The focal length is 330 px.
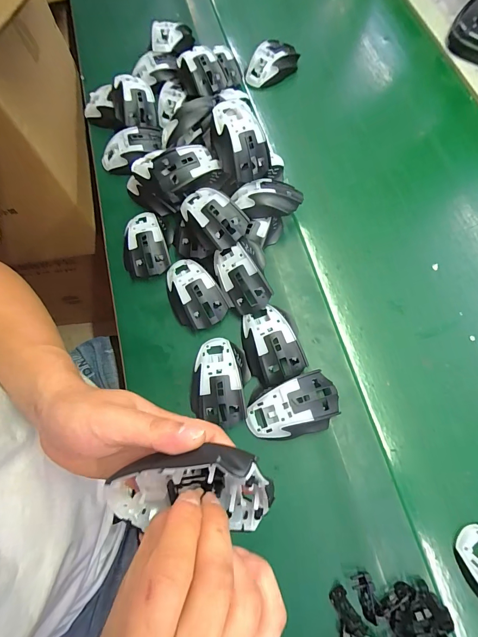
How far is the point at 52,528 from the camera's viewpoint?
1.040ft

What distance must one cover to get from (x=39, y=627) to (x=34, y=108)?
1.997 ft

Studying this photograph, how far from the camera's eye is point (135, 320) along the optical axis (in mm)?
485

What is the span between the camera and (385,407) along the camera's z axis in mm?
430

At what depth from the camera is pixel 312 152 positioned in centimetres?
67.9

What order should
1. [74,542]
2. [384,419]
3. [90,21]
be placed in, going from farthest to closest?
[90,21]
[384,419]
[74,542]

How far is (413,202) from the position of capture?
1.717 ft

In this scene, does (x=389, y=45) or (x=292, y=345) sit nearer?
(x=292, y=345)

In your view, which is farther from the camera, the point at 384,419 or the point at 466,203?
the point at 466,203

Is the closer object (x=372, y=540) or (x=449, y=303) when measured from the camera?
(x=372, y=540)

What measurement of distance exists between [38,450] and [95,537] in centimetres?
12.8

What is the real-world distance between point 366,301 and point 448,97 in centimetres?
55.8

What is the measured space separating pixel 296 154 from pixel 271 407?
531mm

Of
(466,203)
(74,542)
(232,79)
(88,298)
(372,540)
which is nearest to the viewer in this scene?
(74,542)

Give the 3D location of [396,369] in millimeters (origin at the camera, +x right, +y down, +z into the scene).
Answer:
(213, 70, 446)

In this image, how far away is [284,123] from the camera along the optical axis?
2.171 ft

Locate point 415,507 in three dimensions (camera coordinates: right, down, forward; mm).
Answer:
(206, 221, 385)

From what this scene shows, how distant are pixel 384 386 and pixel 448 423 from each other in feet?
0.283

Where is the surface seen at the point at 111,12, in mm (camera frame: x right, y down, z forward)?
(-264, -635, 683)

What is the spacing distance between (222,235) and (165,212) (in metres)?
0.136

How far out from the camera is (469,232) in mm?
506

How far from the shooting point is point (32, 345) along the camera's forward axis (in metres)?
0.291

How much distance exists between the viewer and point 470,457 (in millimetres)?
403
